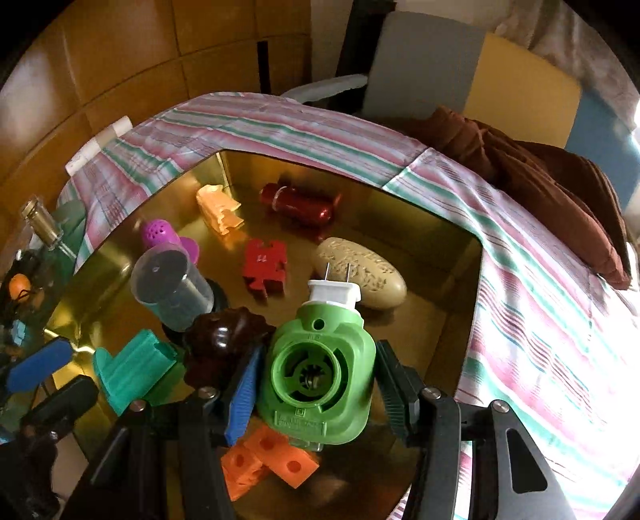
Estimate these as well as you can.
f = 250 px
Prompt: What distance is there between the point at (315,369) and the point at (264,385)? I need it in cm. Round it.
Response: approximately 2 cm

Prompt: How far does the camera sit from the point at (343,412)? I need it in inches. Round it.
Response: approximately 3 in

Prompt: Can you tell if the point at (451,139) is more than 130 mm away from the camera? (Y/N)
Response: Y

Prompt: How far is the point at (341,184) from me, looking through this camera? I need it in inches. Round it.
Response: approximately 8 in

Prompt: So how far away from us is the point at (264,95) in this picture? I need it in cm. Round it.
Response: approximately 50 cm

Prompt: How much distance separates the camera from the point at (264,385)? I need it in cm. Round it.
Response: approximately 10 cm

